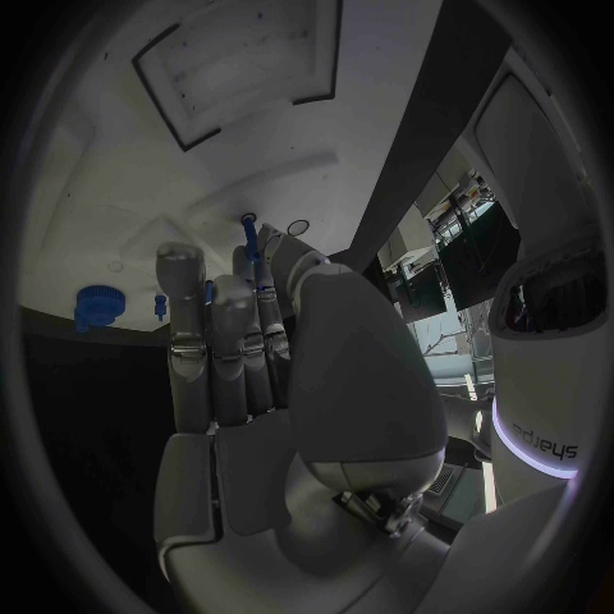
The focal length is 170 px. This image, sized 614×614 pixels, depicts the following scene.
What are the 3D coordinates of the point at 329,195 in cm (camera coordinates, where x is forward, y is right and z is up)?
(13.7, 2.2, 7.6)

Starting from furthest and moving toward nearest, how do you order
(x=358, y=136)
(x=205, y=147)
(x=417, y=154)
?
1. (x=417, y=154)
2. (x=358, y=136)
3. (x=205, y=147)

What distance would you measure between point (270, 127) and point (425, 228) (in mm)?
1817

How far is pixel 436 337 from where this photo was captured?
2763mm

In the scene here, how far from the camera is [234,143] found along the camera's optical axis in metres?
0.074

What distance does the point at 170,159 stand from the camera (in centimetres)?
6.3

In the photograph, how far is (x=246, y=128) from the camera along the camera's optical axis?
0.226 ft

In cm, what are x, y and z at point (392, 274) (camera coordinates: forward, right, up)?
(226.8, 125.6, 34.5)

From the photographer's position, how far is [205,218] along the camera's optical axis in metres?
0.107

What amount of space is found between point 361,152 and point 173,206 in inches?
5.43

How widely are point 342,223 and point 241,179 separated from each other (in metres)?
0.130

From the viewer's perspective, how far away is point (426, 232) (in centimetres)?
135.5

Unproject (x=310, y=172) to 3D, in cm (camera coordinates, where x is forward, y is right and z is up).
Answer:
(10.7, 0.4, 7.4)

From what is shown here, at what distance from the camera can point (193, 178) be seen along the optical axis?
0.080m

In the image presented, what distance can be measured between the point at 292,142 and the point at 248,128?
28 mm

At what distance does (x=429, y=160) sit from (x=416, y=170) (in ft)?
0.057

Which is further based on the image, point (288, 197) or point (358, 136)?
point (288, 197)

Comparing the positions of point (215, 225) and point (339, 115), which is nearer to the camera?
point (339, 115)

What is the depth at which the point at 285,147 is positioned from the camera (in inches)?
3.47

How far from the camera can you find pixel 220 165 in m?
0.082

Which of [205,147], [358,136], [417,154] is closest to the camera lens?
[205,147]

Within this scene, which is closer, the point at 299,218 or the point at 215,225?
the point at 215,225

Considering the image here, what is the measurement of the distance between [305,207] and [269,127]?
7.1 centimetres
